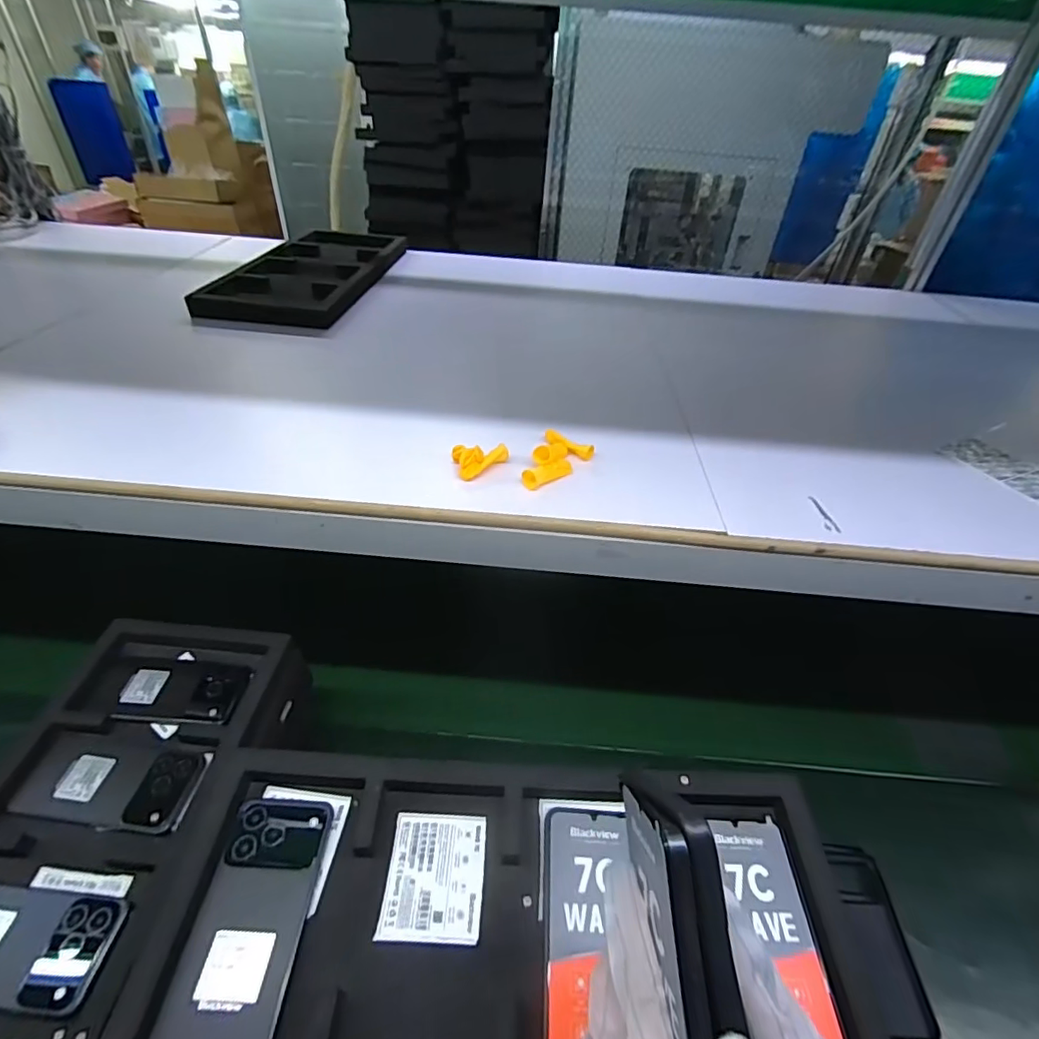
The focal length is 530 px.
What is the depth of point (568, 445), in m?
0.569
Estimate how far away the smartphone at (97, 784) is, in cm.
52.3
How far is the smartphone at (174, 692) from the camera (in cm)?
60.0
